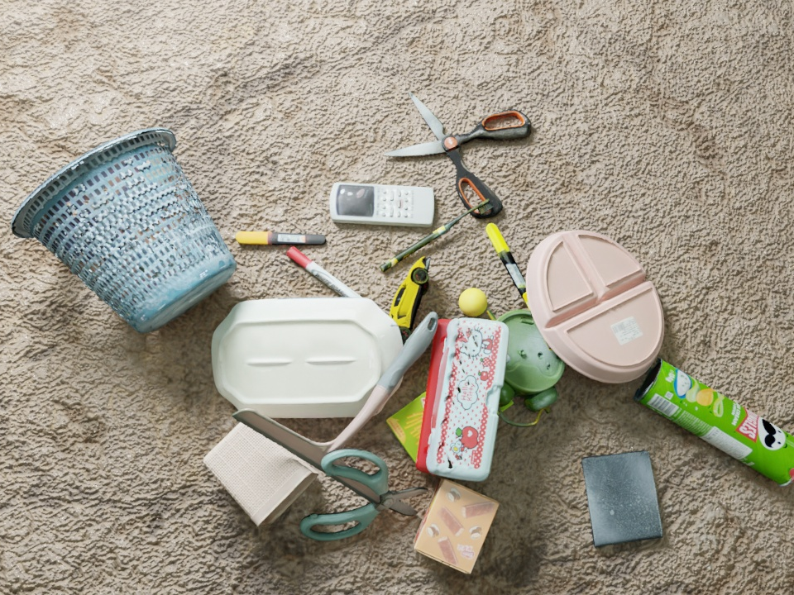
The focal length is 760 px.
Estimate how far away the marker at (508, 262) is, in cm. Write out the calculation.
Edges: (486, 225), (526, 296)
Real size across the line of sight ≈ 11.8 cm
Size in the image = √((526 − 486)² + (296 − 225)²) = 81 px
Distance = focal length × real size ÷ size in the image = 760 × 11.8 ÷ 81 = 110.7 cm
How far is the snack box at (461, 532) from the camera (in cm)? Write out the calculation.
Edges: (471, 489), (439, 562)
Real size across the line of sight ≈ 10.3 cm
Size in the image = √((471 − 439)² + (562 − 489)²) = 80 px
Distance = focal length × real size ÷ size in the image = 760 × 10.3 ÷ 80 = 97.9 cm
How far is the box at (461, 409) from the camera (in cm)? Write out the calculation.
Edges: (474, 318), (452, 478)
Real size across the line of sight ≈ 20.8 cm
Size in the image = √((474 − 452)² + (478 − 318)²) = 162 px
Distance = focal length × real size ÷ size in the image = 760 × 20.8 ÷ 162 = 97.6 cm
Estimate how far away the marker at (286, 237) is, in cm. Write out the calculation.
Edges: (235, 238), (325, 238)
Real size across the line of sight ≈ 12.8 cm
Size in the image = 325 − 235 = 90 px
Distance = focal length × real size ÷ size in the image = 760 × 12.8 ÷ 90 = 108.1 cm
